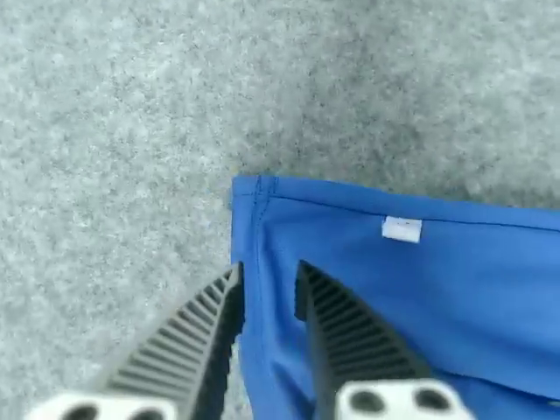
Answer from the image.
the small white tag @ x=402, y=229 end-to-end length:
1.5 centimeters
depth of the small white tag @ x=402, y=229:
15.5 centimeters
